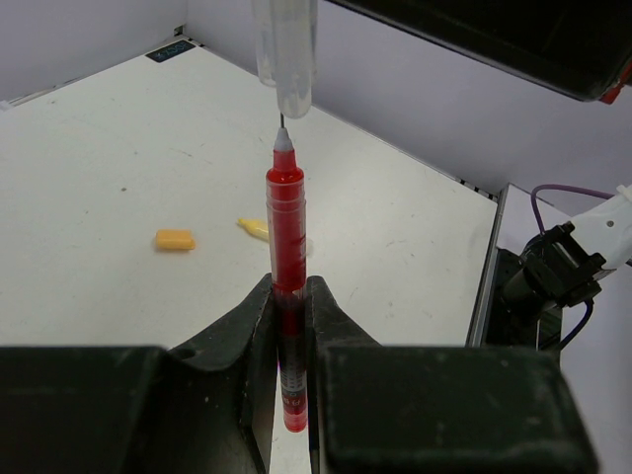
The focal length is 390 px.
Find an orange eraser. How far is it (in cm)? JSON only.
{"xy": [170, 239], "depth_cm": 45.3}
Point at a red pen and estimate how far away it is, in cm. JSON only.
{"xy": [286, 190], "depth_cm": 9.1}
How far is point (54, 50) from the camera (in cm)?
59.3
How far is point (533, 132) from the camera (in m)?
0.663
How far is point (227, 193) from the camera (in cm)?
54.5
